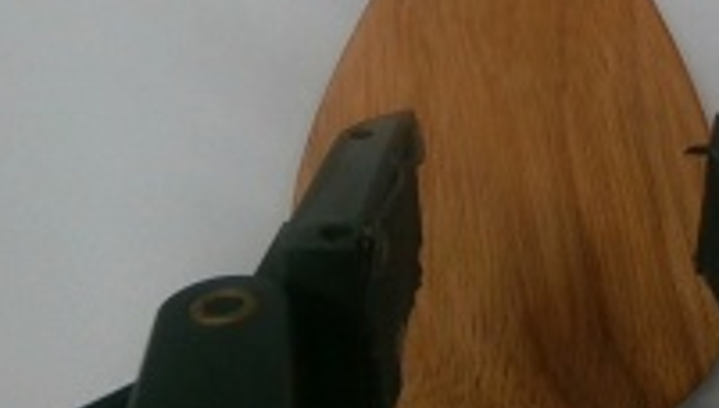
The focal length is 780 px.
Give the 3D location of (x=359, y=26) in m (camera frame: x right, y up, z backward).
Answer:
(0.000, 0.035, -0.152)

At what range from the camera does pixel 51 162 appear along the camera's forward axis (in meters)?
0.160

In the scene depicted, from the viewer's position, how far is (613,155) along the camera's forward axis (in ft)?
0.440

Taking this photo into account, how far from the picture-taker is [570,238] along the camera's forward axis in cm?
13.1

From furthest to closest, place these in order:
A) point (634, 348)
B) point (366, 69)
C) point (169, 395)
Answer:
1. point (366, 69)
2. point (634, 348)
3. point (169, 395)

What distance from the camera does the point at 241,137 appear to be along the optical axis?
0.155 metres

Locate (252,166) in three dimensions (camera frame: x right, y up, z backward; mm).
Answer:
(-20, 7, -153)

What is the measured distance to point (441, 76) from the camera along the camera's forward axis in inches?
5.67

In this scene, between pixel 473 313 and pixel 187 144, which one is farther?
pixel 187 144

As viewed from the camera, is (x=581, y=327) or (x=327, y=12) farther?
(x=327, y=12)

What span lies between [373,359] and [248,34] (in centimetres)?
10.0

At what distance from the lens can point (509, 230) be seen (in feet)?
0.438

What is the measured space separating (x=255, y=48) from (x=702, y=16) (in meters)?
0.091

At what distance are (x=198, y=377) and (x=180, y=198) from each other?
3.64 inches

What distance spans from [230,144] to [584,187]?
6.8 centimetres

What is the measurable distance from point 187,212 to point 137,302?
0.059ft

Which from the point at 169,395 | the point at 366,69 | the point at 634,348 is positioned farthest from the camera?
the point at 366,69

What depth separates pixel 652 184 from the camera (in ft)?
0.431

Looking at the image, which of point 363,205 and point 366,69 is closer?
point 363,205

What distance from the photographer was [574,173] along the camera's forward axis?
134 millimetres

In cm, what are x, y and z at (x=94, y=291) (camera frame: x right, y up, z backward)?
(-4.7, -1.5, -15.1)

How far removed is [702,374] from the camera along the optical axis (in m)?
0.122
